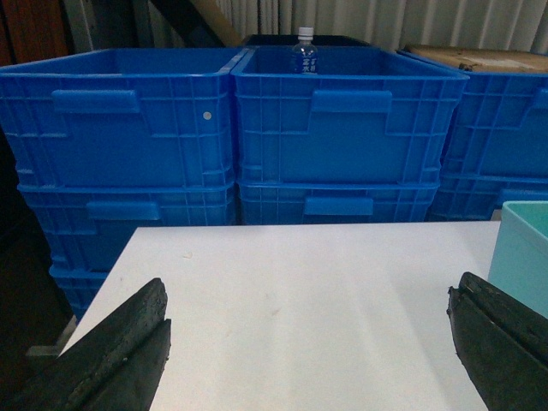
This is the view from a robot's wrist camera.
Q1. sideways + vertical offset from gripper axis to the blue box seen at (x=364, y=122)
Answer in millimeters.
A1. 108 millimeters to the right, 63 millimeters down.

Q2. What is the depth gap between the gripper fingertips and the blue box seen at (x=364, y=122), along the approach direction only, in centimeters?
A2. 40.0 centimeters.

